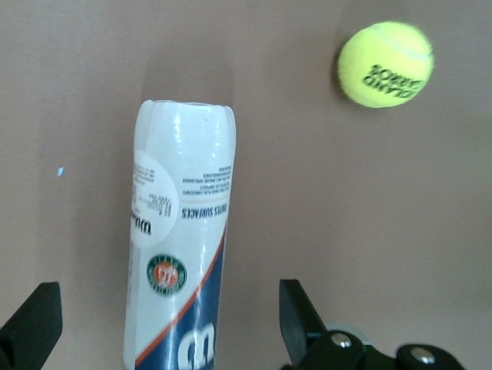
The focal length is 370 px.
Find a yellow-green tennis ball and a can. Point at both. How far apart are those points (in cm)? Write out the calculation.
Yellow-green tennis ball: at (386, 63), depth ≈ 27.4 cm
Can: at (185, 140), depth ≈ 24.5 cm
Gap across the image ≈ 15.9 cm
Depth gap = 27.4 − 24.5 = 2.9 cm
Total distance = √(gap across the image² + depth gap²) = √(15.9² + 2.9²) = 16.2 cm
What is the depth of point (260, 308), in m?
0.36
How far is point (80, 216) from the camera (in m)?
0.31
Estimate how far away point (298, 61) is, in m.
0.32
